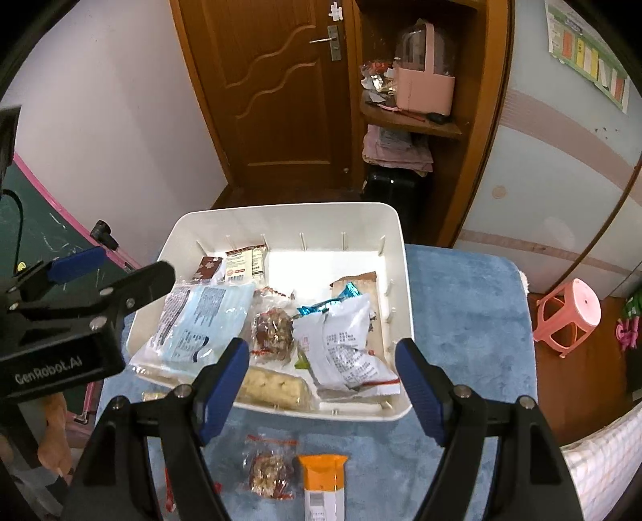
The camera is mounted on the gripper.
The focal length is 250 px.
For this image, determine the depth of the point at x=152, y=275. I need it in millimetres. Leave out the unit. 103
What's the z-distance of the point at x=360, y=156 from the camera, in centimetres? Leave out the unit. 123.1
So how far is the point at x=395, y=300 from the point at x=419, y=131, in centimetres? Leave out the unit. 55.0
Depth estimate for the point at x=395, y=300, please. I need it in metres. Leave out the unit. 0.268
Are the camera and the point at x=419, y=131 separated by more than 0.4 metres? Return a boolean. True
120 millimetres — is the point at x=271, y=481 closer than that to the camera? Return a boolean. False
